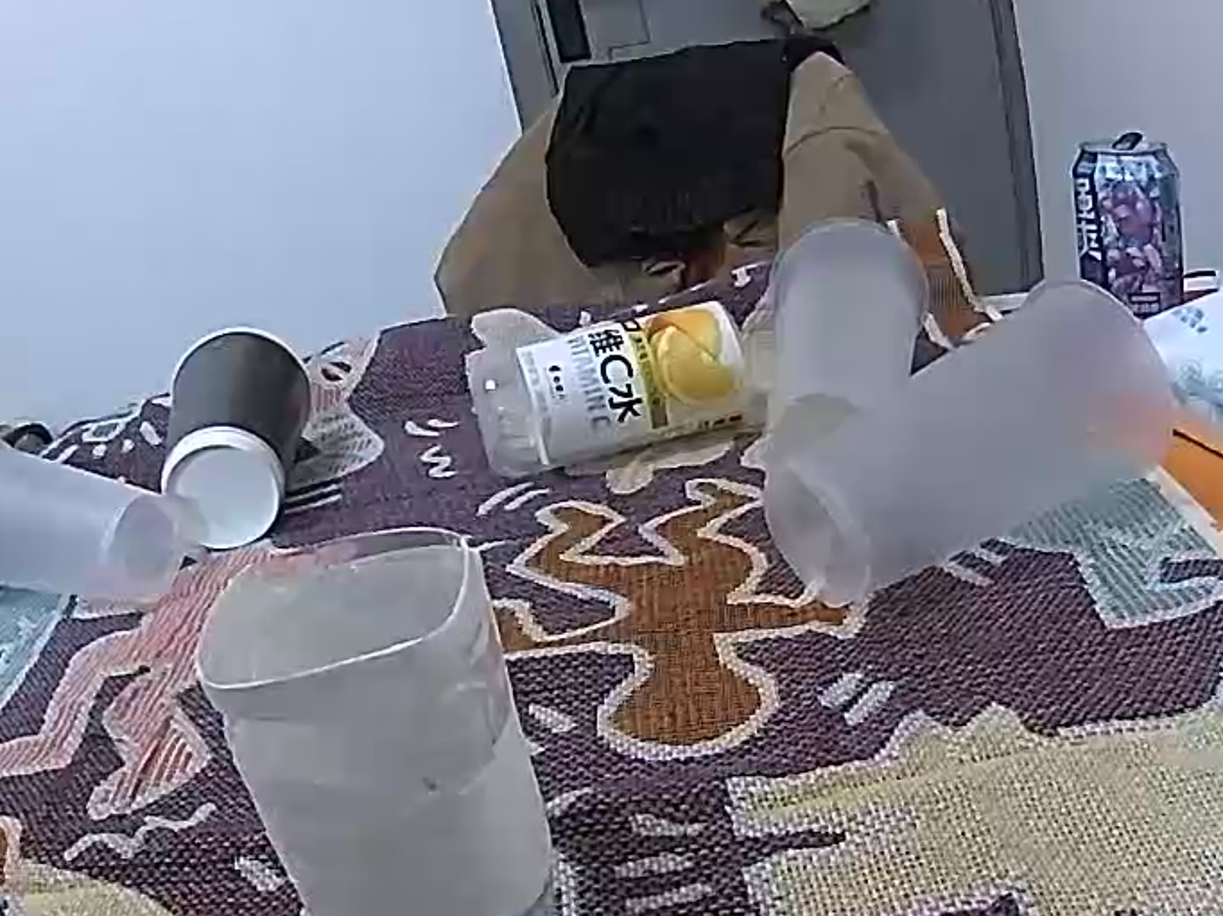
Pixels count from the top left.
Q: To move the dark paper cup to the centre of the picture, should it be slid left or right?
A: right
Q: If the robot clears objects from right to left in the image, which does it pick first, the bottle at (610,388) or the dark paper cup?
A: the bottle
